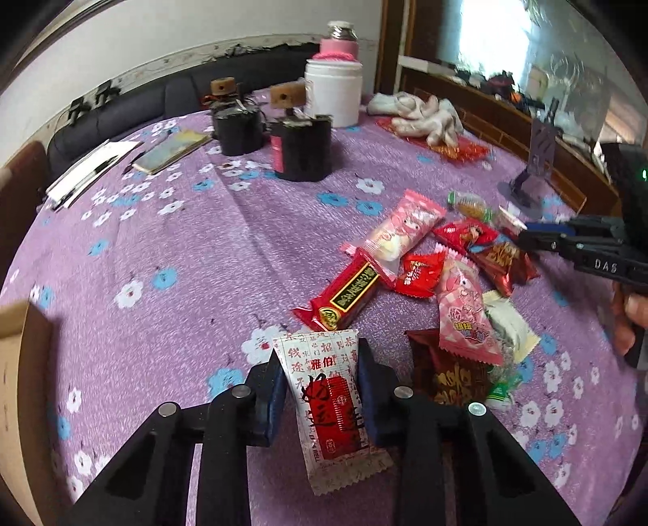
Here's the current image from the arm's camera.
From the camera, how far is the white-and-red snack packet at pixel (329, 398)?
9.4 centimeters
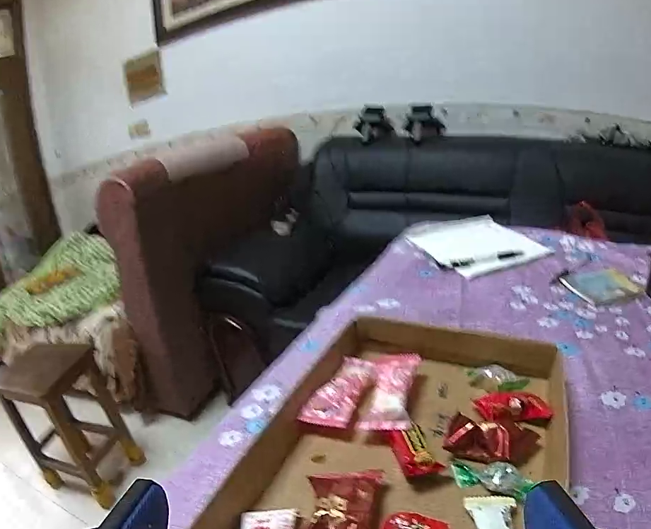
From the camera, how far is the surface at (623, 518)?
20.4 centimeters
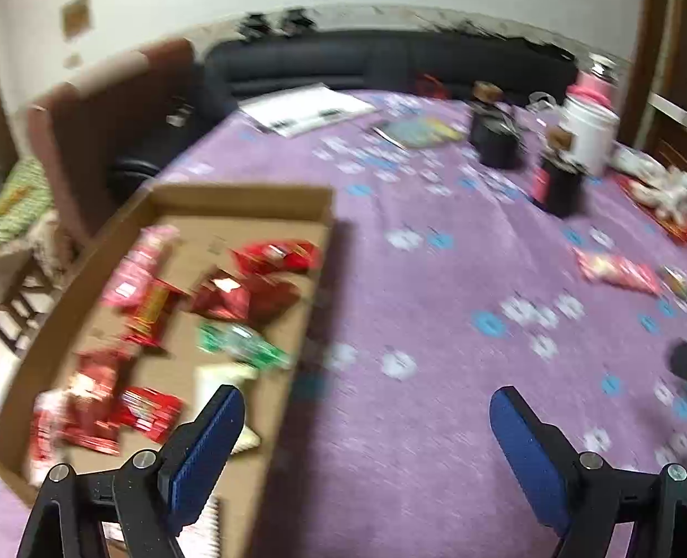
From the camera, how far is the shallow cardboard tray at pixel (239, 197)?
30.2 centimeters
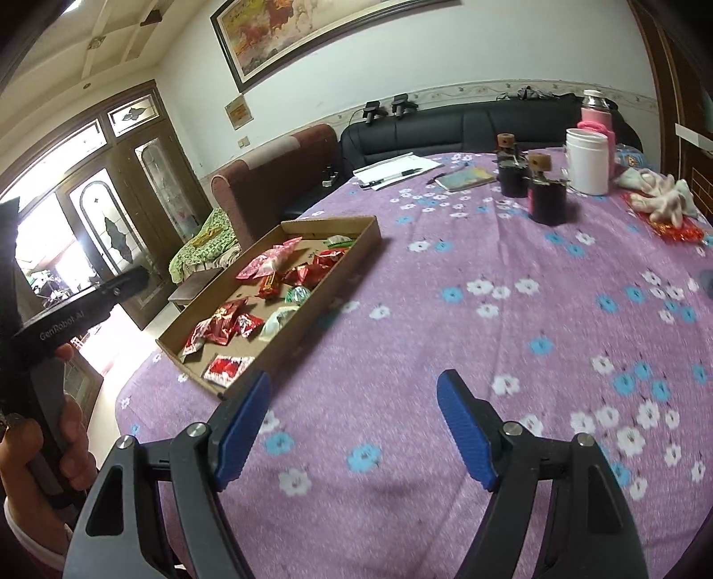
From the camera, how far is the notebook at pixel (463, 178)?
47.5 centimeters
